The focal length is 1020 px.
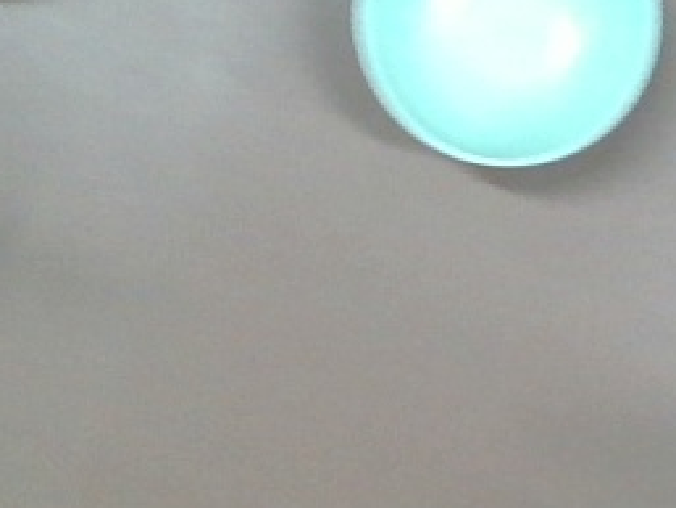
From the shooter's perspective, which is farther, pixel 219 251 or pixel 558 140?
pixel 219 251

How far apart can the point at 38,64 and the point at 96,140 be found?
0.048 meters

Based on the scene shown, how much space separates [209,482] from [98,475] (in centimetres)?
5.7

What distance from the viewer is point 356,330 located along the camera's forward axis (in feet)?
1.728

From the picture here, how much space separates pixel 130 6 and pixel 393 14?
0.139 meters

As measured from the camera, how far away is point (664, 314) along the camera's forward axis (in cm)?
51.0

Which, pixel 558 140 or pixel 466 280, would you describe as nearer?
pixel 558 140

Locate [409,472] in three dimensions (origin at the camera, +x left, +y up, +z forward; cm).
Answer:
(-3.7, -11.3, 52.8)

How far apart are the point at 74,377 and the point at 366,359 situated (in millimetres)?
151

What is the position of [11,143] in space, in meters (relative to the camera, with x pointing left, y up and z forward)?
(0.165, 0.056, 0.539)

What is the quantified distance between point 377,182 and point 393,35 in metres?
0.078

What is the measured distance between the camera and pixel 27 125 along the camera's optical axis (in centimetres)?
53.8

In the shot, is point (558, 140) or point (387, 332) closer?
point (558, 140)

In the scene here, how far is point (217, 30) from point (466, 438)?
0.244 meters

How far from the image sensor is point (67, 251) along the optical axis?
53.9cm

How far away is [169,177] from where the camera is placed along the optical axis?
1.745ft

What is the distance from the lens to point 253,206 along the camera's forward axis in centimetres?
52.9

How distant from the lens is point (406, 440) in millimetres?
527

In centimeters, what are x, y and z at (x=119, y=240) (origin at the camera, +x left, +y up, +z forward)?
(11.0, 0.7, 53.6)

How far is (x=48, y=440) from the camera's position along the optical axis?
54.6 centimetres

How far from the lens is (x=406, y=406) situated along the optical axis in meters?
0.526
